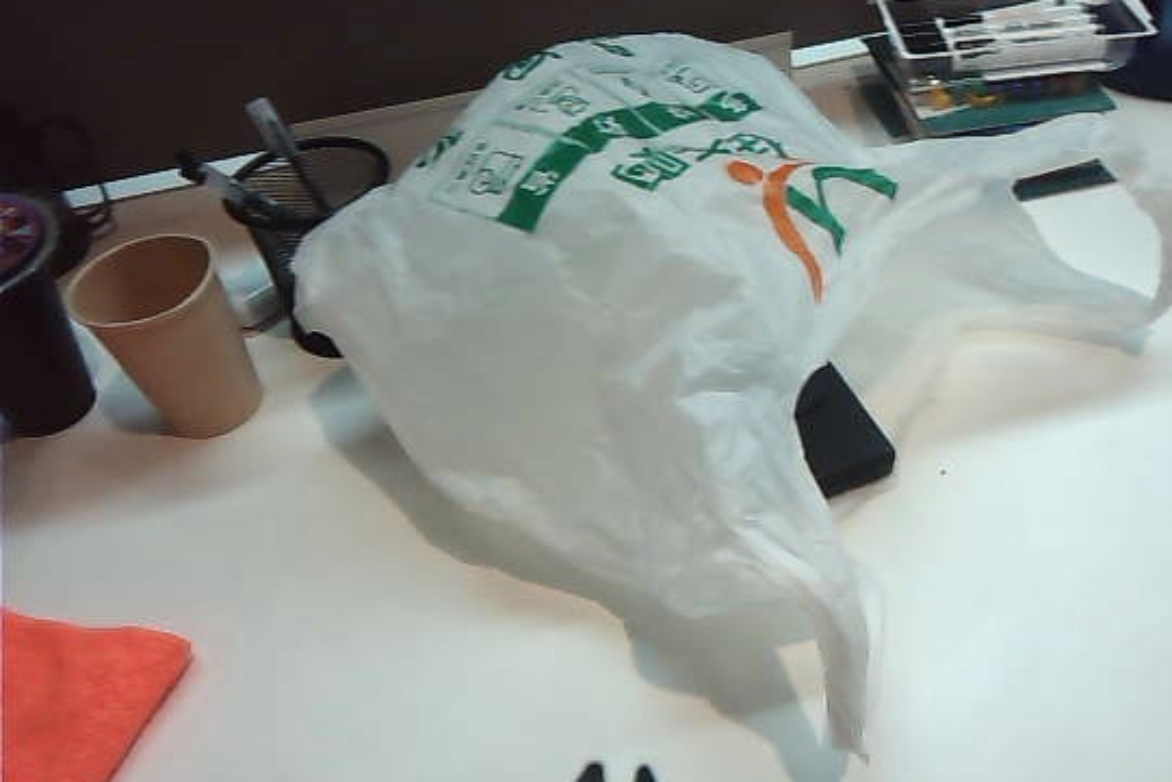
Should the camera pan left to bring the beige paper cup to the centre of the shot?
yes
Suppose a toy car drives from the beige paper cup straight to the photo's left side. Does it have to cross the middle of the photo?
no
